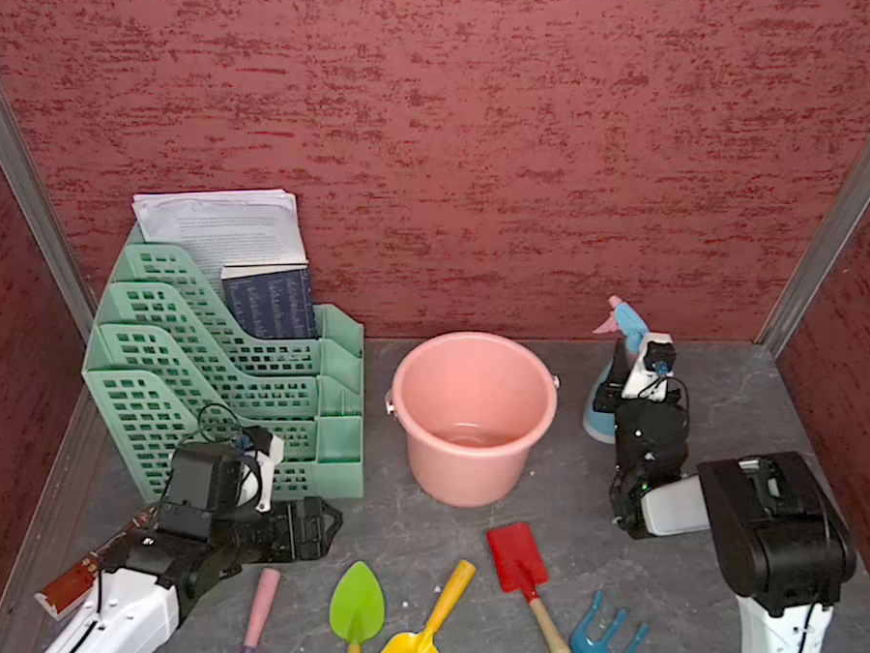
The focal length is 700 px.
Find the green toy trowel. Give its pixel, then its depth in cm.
(357, 599), 92.7 cm
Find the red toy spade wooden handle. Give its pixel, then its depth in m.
(522, 567), 0.962 m
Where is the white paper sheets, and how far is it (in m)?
(246, 229), 1.030 m
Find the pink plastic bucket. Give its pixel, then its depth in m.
(470, 410), 1.076 m
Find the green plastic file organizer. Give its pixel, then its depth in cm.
(165, 369), 92.2 cm
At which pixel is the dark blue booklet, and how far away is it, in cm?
(273, 306), 110.0 cm
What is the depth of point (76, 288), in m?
1.145
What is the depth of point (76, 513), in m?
1.041
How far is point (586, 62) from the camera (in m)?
0.886
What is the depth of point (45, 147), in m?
0.982
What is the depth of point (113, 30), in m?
0.858
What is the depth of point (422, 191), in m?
1.034
